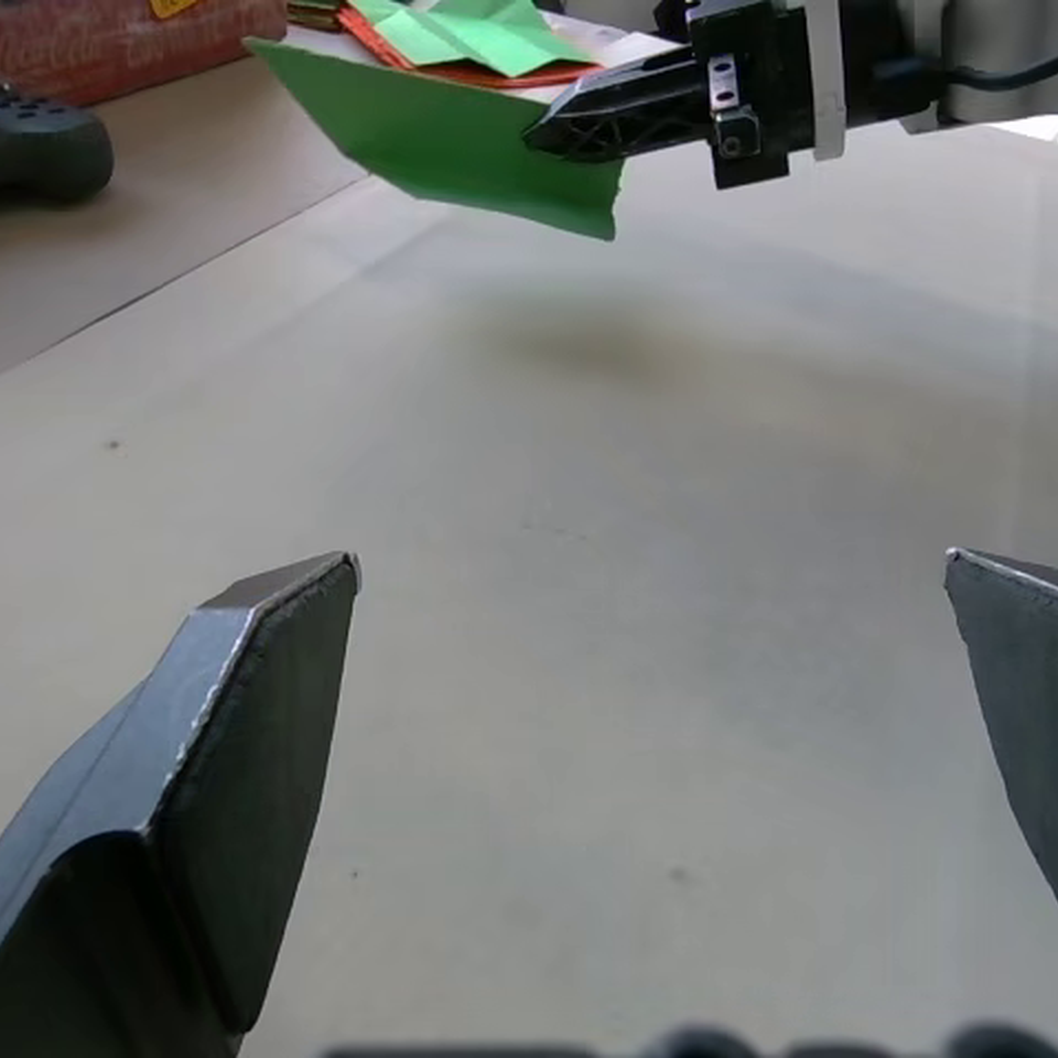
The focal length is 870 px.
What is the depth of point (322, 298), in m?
0.364
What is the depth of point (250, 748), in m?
0.070
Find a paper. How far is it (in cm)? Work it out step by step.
Pixel: (457, 144)
Endpoints: (304, 109), (618, 181)
Size in the image = sqrt((618 - 304)^2 + (181 - 109)^2) = 322 px
Physical size: about 13.3 cm
Distance from the camera = focal length * physical size / size in the image = 870 * 13.3 / 322 = 35.9 cm
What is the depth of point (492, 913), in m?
0.187
